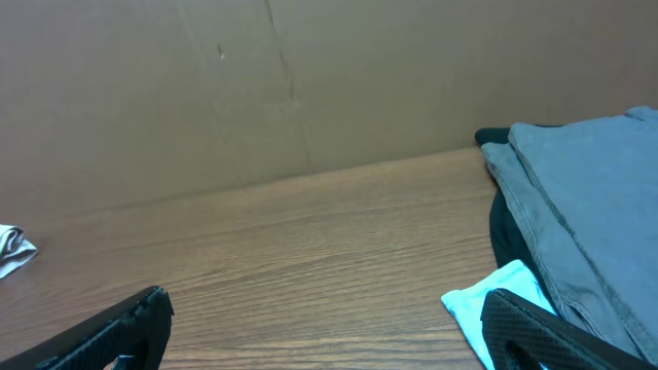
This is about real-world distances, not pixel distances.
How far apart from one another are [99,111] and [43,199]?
27.0 centimetres

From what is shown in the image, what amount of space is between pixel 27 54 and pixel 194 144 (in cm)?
31.4

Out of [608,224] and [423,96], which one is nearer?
[608,224]

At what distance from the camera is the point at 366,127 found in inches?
24.19

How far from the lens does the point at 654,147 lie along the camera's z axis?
399 mm

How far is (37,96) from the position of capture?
2.001ft

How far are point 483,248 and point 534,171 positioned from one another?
4.69 inches

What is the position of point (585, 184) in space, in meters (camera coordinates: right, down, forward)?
(0.284, 0.001, 0.361)

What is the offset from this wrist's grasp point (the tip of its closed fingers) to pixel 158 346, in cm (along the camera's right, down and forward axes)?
(-4.5, 0.9, -0.6)

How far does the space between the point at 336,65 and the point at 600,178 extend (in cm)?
40.1

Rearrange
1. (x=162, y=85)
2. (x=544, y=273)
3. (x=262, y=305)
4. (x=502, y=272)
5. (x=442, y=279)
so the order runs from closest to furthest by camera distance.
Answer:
(x=544, y=273), (x=502, y=272), (x=442, y=279), (x=262, y=305), (x=162, y=85)

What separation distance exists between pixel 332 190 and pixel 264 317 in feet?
0.881

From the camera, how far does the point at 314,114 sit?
1.993 ft

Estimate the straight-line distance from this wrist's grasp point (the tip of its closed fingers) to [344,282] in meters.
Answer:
0.280

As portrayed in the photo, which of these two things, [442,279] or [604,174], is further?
[604,174]

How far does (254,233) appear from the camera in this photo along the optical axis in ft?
1.626

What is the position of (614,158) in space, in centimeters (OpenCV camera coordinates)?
(34.4, -3.0, 39.4)

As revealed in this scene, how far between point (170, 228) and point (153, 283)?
148 mm

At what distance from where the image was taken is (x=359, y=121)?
0.610m

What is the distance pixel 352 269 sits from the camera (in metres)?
0.379

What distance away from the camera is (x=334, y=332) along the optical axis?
0.308m

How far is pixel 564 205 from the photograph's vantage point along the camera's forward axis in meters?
0.331

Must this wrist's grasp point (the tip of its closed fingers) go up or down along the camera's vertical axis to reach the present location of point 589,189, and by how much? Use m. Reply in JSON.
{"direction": "up", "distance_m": 0.028}

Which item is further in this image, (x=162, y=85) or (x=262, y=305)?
(x=162, y=85)

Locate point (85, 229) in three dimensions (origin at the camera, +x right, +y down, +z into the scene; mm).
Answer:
(-470, 91, 647)

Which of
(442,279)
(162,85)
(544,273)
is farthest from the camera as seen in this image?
(162,85)

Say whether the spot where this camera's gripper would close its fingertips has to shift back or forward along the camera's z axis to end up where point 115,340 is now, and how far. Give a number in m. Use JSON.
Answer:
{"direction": "back", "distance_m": 0.024}
